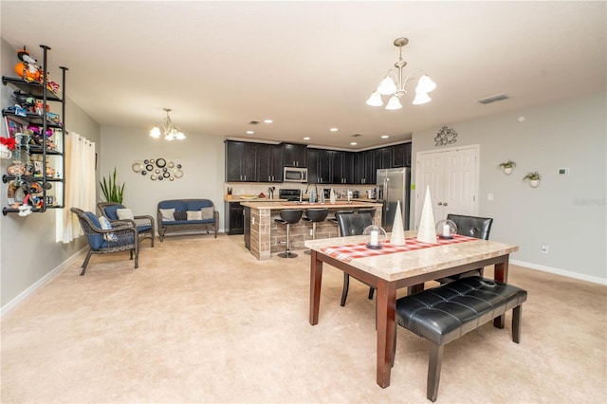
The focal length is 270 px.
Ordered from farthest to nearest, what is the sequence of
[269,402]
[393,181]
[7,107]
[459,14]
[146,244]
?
[393,181], [146,244], [7,107], [459,14], [269,402]

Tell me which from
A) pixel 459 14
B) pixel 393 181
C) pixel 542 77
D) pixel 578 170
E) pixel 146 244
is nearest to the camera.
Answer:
pixel 459 14

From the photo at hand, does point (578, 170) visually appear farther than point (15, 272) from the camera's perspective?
Yes

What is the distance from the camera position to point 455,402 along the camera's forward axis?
1.54 metres

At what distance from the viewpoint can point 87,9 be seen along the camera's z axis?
197 cm

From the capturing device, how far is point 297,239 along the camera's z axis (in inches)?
197

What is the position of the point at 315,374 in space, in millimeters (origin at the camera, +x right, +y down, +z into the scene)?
(77, 1121, 1762)

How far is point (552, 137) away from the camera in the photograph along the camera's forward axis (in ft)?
12.9

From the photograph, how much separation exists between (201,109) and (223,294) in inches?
118

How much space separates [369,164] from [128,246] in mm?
6329

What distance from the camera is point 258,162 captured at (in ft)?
23.2

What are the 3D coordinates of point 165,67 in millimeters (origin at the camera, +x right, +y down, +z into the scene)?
(-1473, -1433, 2887)

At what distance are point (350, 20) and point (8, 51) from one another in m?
3.11

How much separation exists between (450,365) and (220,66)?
3321 millimetres

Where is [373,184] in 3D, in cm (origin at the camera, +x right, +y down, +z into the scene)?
(209, -53, 811)

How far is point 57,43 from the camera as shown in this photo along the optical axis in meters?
2.46

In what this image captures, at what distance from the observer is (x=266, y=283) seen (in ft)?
11.1

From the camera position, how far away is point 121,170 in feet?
19.5

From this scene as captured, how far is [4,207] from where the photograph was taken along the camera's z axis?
2453 millimetres

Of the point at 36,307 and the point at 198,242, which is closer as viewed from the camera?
the point at 36,307

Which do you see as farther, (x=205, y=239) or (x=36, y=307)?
(x=205, y=239)

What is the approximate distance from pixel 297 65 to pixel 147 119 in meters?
3.69

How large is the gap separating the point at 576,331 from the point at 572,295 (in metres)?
1.10
